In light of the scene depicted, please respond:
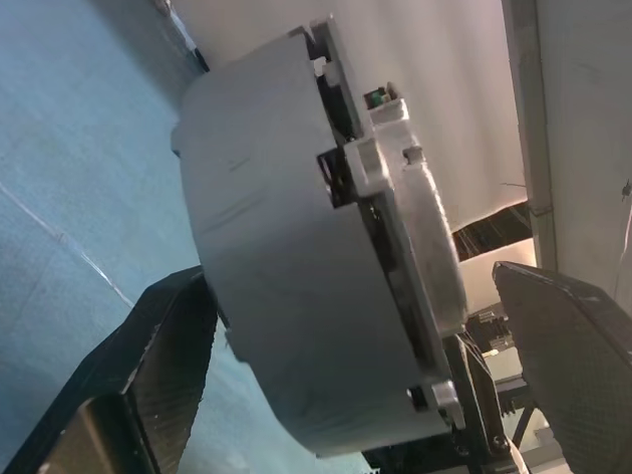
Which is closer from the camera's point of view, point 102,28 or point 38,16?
point 38,16

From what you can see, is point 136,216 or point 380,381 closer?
point 380,381

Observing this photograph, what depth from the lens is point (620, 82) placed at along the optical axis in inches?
15.37

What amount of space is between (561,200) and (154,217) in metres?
0.627

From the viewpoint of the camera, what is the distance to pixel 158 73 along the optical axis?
41.6cm

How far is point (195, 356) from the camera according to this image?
0.079 metres

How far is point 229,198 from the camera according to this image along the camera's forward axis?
71mm

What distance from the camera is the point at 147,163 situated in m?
0.308

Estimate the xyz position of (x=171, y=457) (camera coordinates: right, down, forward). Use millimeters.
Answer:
(-26, 39, 69)

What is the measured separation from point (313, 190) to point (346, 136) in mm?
13

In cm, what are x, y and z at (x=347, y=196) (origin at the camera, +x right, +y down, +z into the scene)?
(0.5, -0.7, 6.9)

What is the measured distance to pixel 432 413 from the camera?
7.2 cm

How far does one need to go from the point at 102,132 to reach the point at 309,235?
25.7 centimetres

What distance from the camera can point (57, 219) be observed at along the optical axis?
7.60 inches

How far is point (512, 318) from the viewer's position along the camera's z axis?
95mm

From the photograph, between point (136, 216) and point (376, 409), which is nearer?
point (376, 409)

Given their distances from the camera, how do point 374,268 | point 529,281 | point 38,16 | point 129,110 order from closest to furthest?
point 374,268
point 529,281
point 38,16
point 129,110

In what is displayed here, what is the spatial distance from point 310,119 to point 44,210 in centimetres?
17.6

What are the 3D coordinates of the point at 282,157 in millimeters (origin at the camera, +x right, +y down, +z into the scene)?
(-6, -14, 70)

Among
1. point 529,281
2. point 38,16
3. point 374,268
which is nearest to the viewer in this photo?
point 374,268

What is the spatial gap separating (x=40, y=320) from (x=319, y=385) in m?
0.145

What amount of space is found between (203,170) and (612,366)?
77mm

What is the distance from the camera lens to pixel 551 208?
2.207 ft
